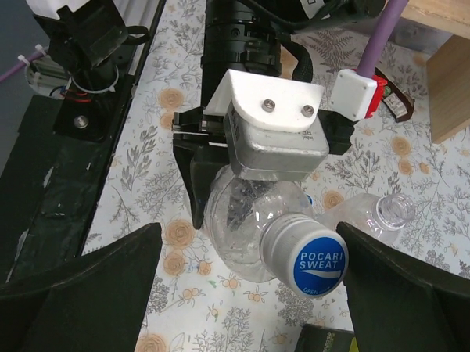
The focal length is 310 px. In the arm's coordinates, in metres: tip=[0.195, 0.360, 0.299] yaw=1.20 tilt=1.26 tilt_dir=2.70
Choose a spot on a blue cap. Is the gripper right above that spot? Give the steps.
Blue cap: pixel (321, 263)
Spot straight below the gripper: (246, 231)
Gap right in the picture ≈ 0.024 m
Gap up in the picture ≈ -0.020 m
Picture right, in the arm's axes = (cos(yaw), sin(yaw)) = (cos(1.20), sin(1.20)) = (0.362, 0.932)
Picture up, in the arm's axes = (-sin(yaw), cos(yaw)) = (-0.932, 0.362)
Move = gap right × picture right + gap up × picture up = 0.024 × (0.362, 0.932) + (-0.020) × (-0.932, 0.362) = (0.027, 0.015) m
Goal = tip + move = (0.195, 0.360) + (0.027, 0.015) = (0.222, 0.375) m
Distance to move = √(0.027² + 0.015²) = 0.031 m
Lined up (within 0.02 m)? 0.031 ≥ 0.02, so no
